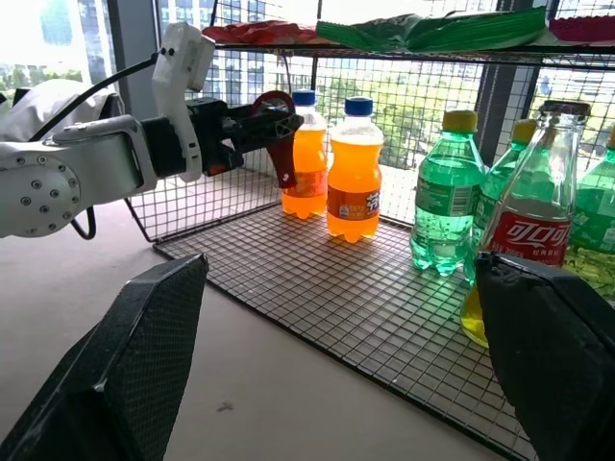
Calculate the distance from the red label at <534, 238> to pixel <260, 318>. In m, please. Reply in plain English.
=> Approximately 0.207m.
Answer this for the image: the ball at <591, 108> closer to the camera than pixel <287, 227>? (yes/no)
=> I can't answer that: there isn't a ball in the photo.
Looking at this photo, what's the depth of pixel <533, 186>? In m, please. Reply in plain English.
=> 0.241m or so.
